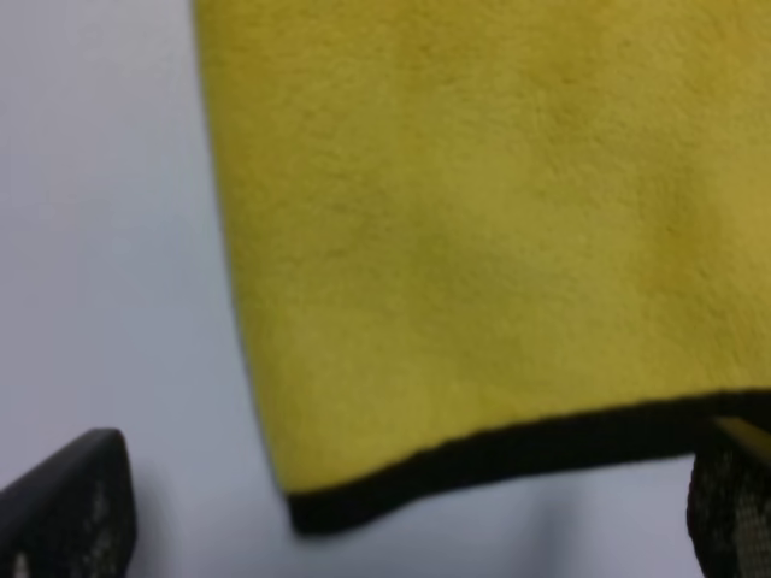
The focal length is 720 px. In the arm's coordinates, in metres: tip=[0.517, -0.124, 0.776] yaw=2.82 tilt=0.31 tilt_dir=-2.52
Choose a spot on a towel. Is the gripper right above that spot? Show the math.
Towel: pixel (496, 205)
Going straight down, the gripper lands at: (373, 414)
Error right in the picture ≈ 0.029 m
Error up in the picture ≈ 0.043 m
Picture right, in the arm's axes = (cos(yaw), sin(yaw)) = (cos(2.82), sin(2.82)) = (-0.949, 0.316)
Picture up, in the arm's axes = (-sin(yaw), cos(yaw)) = (-0.316, -0.949)
Move = error right × picture right + error up × picture up = 0.029 × (-0.949, 0.316) + 0.043 × (-0.316, -0.949) = (-0.041, -0.032) m
Target = tip + move = (0.517, -0.124) + (-0.041, -0.032) = (0.476, -0.156) m
Distance to move = √((-0.041)² + (-0.032)²) = 0.052 m
Lined up (within 0.02 m)? 0.052 ≥ 0.02, so no
